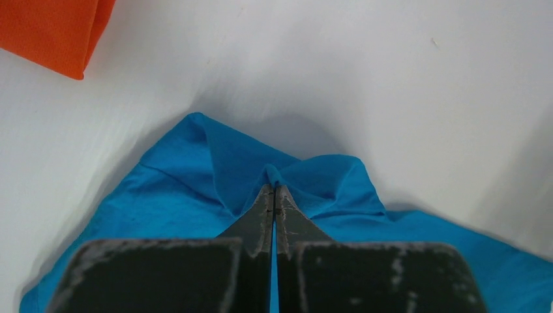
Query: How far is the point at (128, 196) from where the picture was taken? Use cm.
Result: 19.2 centimetres.
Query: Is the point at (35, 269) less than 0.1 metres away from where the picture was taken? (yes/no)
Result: No.
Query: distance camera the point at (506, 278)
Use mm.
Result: 369 millimetres.
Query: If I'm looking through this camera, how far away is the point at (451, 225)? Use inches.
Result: 12.0 inches.
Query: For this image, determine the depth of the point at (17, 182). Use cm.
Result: 17.9 centimetres.
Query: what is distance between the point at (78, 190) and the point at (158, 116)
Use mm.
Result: 75 millimetres.
